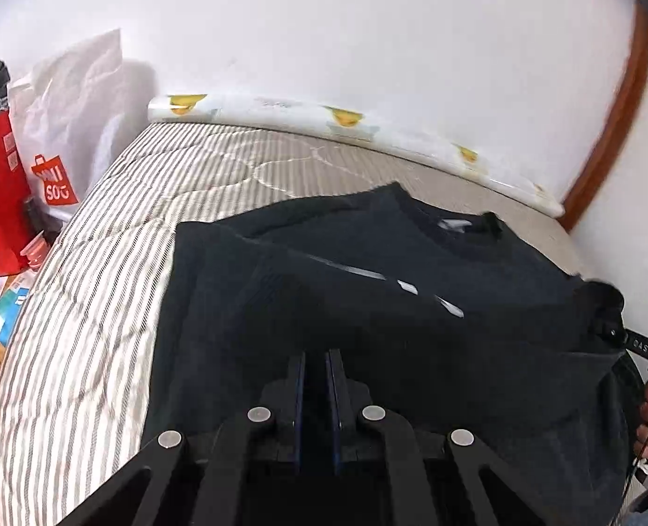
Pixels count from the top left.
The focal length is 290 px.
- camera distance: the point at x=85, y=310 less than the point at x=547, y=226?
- Yes
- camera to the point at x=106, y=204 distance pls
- 21.5 centimeters
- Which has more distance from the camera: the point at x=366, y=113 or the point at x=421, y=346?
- The point at x=366, y=113
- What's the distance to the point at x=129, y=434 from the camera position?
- 10.6 centimeters
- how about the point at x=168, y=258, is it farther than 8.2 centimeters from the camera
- Yes
